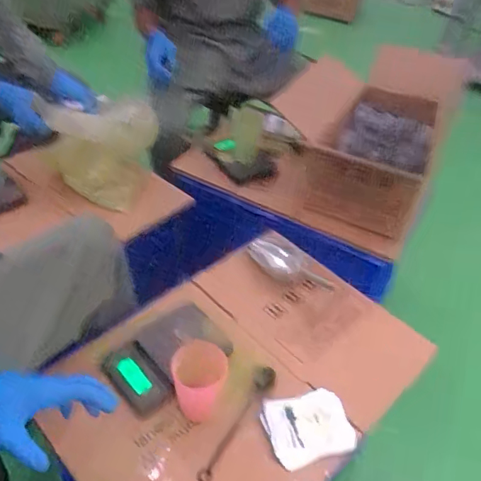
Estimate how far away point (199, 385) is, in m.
0.695
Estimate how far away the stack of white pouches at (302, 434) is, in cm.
74.5
